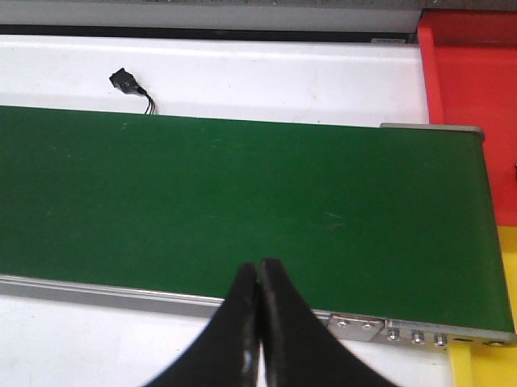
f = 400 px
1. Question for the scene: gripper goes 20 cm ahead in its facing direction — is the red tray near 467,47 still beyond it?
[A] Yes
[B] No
A
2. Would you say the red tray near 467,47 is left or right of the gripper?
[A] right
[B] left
A
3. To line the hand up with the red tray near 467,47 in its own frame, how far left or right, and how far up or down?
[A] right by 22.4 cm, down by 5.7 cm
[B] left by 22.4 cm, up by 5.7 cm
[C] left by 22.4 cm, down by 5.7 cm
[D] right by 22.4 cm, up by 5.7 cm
D
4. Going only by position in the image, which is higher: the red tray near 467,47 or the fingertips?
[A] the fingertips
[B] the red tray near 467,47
B
